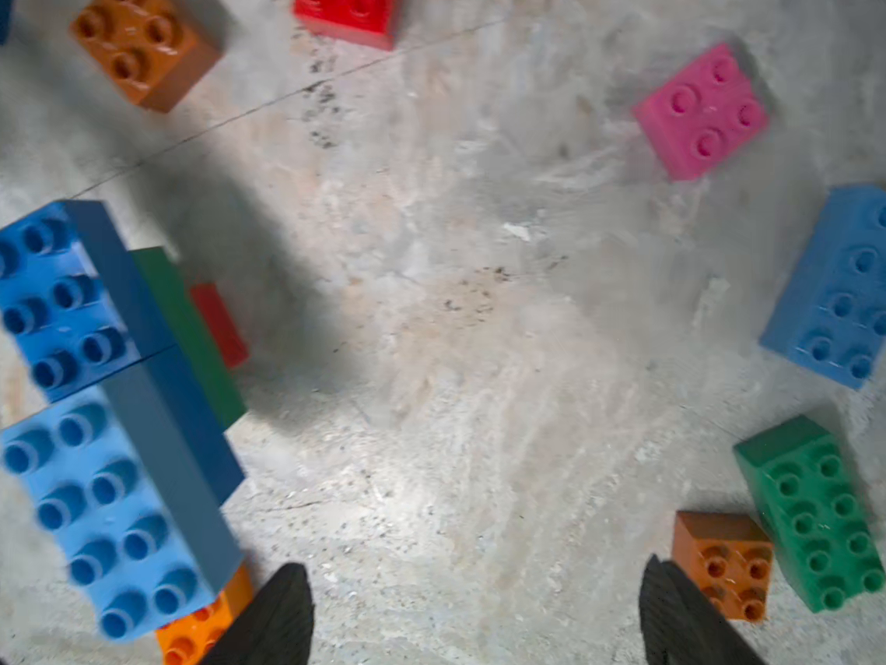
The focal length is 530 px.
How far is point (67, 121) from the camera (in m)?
0.197
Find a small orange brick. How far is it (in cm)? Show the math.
Position in the image: (152, 50)
Opposite edges: (107, 74), (179, 8)
Span in the image = √((179 - 107)² + (74 - 8)²) = 98 px
Real span ≈ 3.1 cm
Distance from the camera = focal length · real span / span in the image = 530 · 3.1 / 98 = 16.8 cm
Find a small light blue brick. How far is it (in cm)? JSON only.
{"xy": [858, 273], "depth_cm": 18.5}
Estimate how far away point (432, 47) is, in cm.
19.5
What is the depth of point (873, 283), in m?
0.189
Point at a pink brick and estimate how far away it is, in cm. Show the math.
Position in the image: (702, 114)
Opposite edges: (675, 75), (729, 156)
Span in the image = √((729 - 675)² + (156 - 75)²) = 97 px
Real span ≈ 3.2 cm
Distance from the camera = focal length · real span / span in the image = 530 · 3.2 / 97 = 17.5 cm
